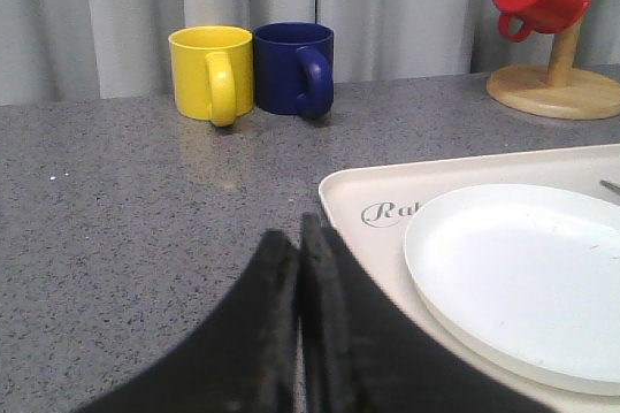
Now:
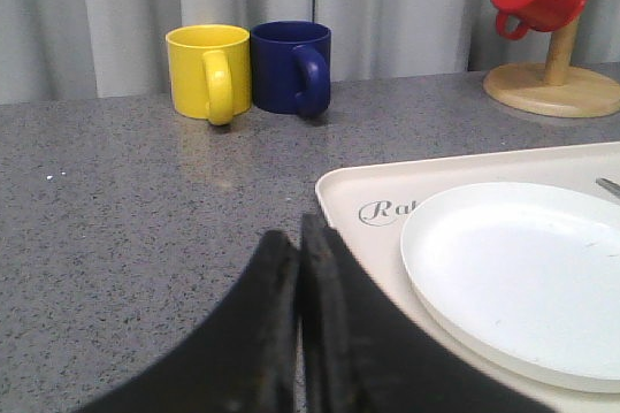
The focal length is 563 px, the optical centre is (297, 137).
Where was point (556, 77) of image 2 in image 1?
[558, 79]
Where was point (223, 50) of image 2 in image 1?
[226, 51]
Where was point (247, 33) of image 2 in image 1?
[250, 35]
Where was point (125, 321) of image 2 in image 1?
[129, 322]
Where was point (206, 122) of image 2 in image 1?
[209, 123]
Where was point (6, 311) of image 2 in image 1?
[9, 311]
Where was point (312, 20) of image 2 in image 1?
[314, 21]
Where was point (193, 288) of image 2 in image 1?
[196, 289]
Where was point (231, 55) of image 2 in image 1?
[234, 57]
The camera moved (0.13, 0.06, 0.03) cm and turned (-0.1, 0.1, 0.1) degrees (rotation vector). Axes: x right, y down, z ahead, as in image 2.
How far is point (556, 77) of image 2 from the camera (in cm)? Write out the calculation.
Match in image 1: (558, 79)
Lens distortion: small
With the camera's turn undone = (558, 79) rotated by (0.1, -0.1, -0.1) degrees = (557, 78)
Parallax in x = 557 - 556 = 1 px, too small to triangulate
Estimated depth ≈ 64.8 cm
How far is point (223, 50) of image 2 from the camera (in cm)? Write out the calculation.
Match in image 1: (226, 51)
Lens distortion: small
With the camera's turn undone = (226, 51) rotated by (0.1, -0.1, -0.1) degrees = (225, 50)
Parallax in x = 225 - 223 = 2 px, too small to triangulate
Estimated depth ≈ 56.9 cm
